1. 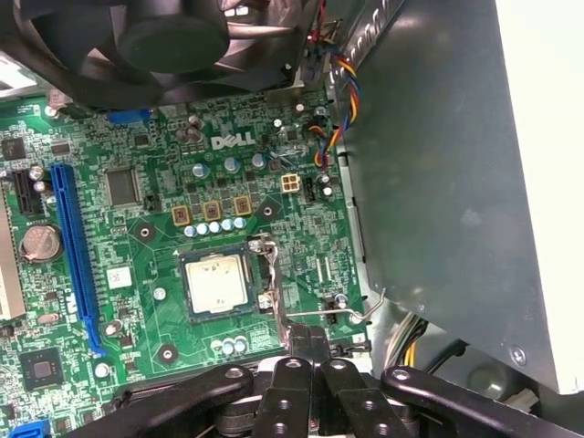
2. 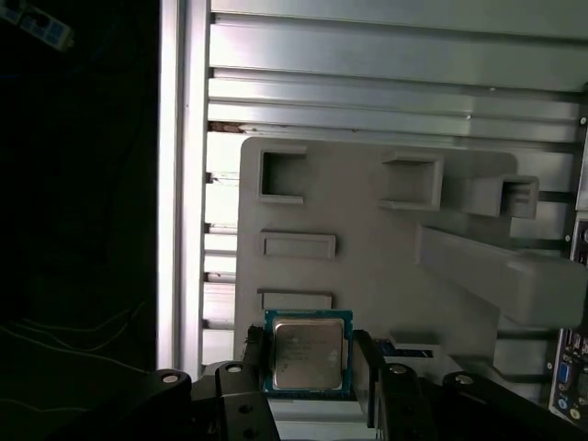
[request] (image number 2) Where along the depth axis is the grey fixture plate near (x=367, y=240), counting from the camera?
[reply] 29 cm
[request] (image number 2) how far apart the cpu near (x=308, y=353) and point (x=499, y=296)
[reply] 9 cm
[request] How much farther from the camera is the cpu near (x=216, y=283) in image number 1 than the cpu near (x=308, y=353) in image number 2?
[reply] 6 cm
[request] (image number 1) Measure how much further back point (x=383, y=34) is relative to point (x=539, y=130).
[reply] 6 cm
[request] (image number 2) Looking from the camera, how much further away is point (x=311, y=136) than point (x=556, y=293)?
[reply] 14 cm
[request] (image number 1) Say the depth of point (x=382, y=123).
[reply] 17 cm
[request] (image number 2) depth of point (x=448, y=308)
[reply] 30 cm
